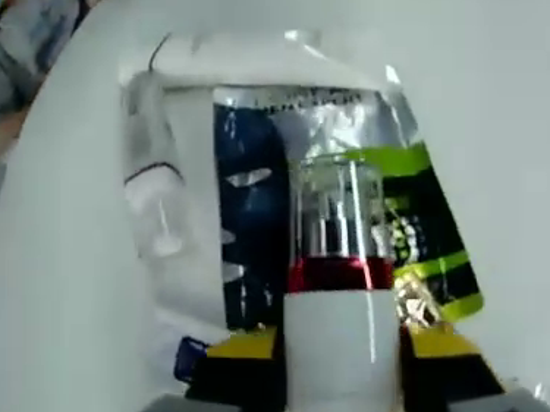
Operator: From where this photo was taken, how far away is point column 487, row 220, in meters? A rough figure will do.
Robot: 0.13 meters
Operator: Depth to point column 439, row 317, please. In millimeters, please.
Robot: 117 millimeters
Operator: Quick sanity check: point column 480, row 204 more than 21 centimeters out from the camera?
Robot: No
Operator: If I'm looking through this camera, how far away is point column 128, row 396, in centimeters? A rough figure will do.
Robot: 13 centimeters
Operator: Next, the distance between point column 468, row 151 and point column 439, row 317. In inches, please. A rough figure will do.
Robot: 4 inches
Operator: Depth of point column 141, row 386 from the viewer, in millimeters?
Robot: 128 millimeters
